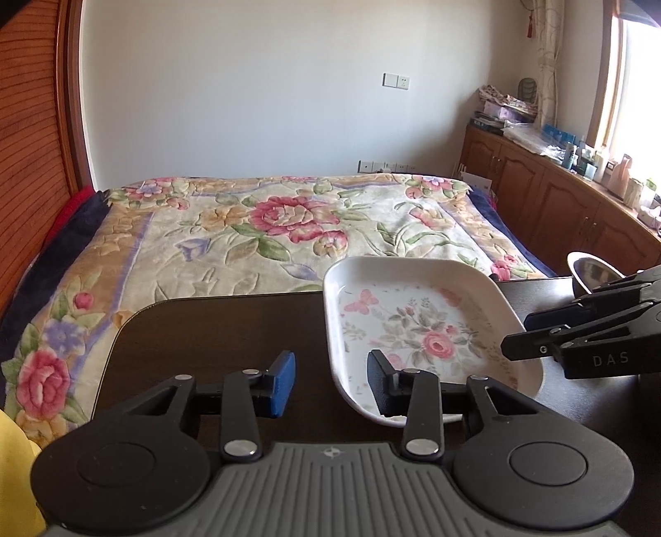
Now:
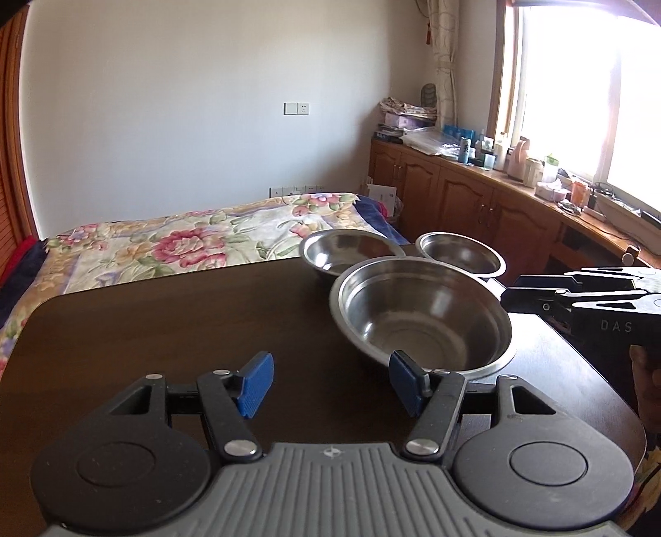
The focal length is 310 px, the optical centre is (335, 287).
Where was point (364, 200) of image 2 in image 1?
[476, 191]
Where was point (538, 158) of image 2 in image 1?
[639, 179]
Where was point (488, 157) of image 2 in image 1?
[589, 167]
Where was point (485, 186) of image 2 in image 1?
[591, 198]
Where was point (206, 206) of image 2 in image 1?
[288, 171]
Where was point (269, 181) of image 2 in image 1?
[359, 153]
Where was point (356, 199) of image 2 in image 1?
[469, 189]
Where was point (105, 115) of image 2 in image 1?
[181, 63]
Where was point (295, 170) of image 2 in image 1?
[388, 145]
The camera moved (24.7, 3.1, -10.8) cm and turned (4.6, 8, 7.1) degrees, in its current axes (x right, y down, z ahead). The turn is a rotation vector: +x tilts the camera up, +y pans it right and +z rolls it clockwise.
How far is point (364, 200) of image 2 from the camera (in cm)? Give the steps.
In image 1: (476, 191)
Lens distortion: too large to triangulate
Depth ≈ 139.0 cm
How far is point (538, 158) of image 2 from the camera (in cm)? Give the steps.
In image 1: (639, 179)
Lens distortion: too large to triangulate
Depth ≈ 121.9 cm
